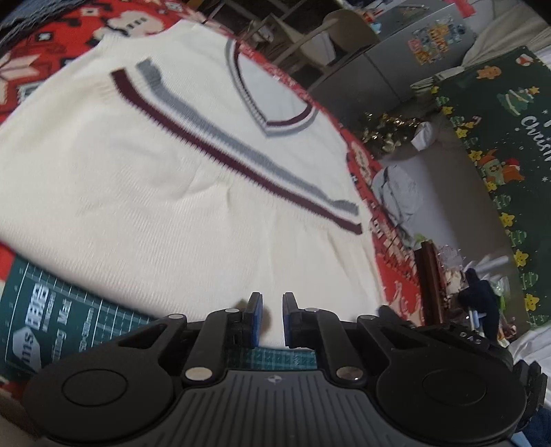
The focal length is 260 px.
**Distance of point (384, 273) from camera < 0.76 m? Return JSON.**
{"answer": true}

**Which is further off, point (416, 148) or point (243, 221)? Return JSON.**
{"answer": "point (416, 148)"}

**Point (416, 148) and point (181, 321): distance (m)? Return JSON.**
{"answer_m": 1.683}

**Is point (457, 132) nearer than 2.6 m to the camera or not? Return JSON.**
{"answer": true}

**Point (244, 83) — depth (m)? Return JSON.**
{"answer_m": 0.300}

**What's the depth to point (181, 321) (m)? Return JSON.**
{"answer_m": 0.088}

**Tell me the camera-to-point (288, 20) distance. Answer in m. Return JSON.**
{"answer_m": 1.359}

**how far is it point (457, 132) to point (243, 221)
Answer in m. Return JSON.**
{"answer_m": 1.443}

